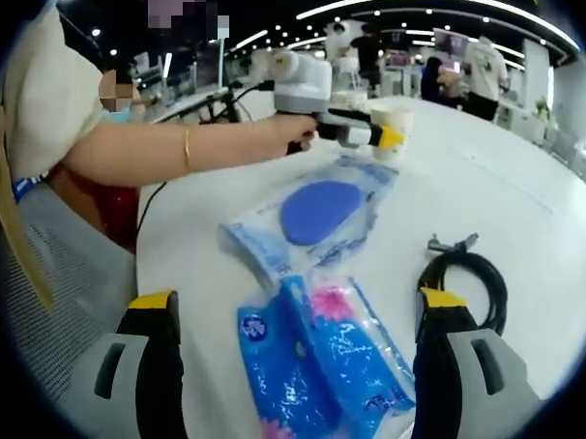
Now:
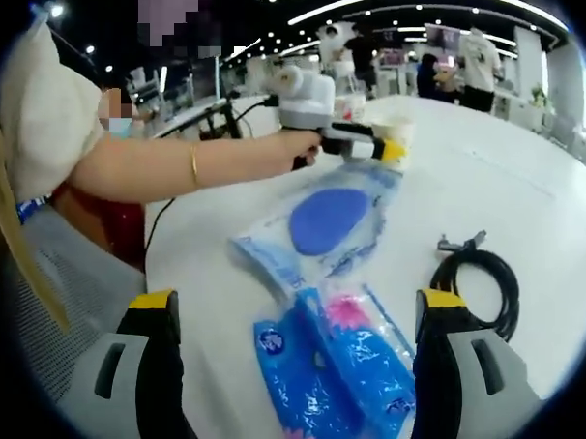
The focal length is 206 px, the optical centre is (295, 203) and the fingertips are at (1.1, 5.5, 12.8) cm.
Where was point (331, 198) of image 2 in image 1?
[324, 190]
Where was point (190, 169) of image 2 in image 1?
[183, 152]
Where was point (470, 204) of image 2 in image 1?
[464, 207]
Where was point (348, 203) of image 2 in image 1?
[341, 196]
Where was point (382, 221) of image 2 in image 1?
[374, 217]
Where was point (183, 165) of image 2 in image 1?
[177, 148]
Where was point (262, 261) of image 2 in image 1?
[251, 248]
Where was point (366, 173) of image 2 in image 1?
[361, 168]
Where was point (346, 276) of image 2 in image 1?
[334, 267]
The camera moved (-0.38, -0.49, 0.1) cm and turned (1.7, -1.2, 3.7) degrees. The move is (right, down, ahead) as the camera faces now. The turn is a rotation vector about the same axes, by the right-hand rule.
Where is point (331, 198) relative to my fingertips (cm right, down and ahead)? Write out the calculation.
In image 1: (324, 190)
Lens distortion: small
Without the rotation = (324, 190) rotated by (-1.7, 1.2, -3.7) degrees = (328, 194)
Disparity in y = 194 - 198 = -4 px, too small to triangulate
Depth ≈ 25.7 cm
Right of the camera = (x - centre x) × depth / focal length = (331 - 295) × 25.7 / 206 = 4.5 cm
Down from the camera = (y - centre y) × depth / focal length = (198 - 203) × 25.7 / 206 = -0.6 cm
From the fingertips = (right, down, depth) - fingertips = (4.5, -0.6, 25.7) - (1.1, 5.5, 12.8) = (3.4, -6.1, 12.9) cm
If I closed now, would that point be between the fingertips? no
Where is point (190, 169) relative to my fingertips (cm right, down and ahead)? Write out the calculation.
In image 1: (183, 152)
Lens distortion: too large to triangulate
Depth ≈ 20.4 cm
Right of the camera ≈ -11.5 cm
Down from the camera ≈ -3.8 cm
From the fingertips = (right, down, depth) - fingertips = (-11.5, -3.8, 20.4) - (1.1, 5.5, 12.8) = (-12.6, -9.3, 7.6) cm
If I closed now, would that point be between the fingertips? no
